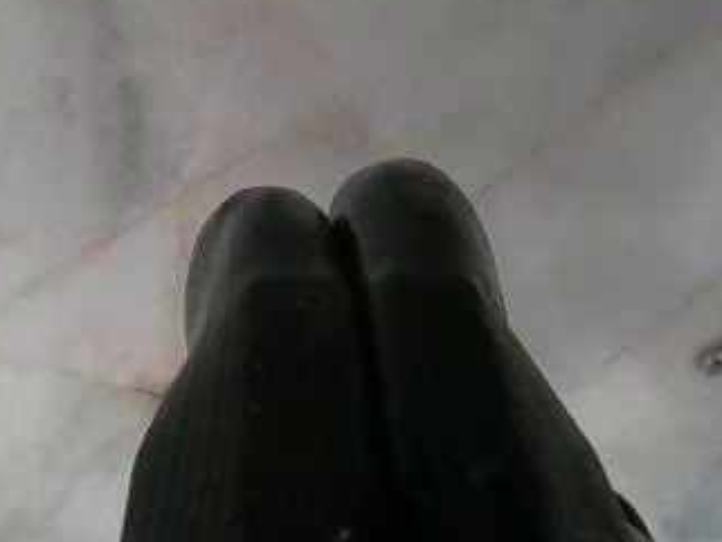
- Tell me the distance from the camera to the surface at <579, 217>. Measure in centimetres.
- 64.6cm
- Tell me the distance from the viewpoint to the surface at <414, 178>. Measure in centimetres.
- 9.4cm
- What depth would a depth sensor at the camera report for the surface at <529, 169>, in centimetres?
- 64.0cm
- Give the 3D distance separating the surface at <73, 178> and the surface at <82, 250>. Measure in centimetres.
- 5.2cm
